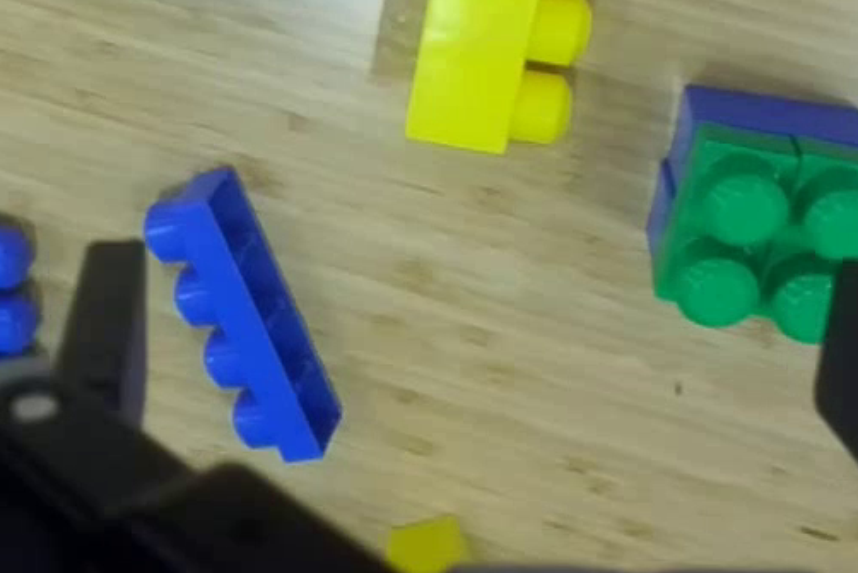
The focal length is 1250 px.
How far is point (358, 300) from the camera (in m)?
0.548
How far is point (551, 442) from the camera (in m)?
0.553
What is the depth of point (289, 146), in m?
0.526
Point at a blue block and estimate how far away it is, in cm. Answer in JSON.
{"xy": [204, 228], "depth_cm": 51.4}
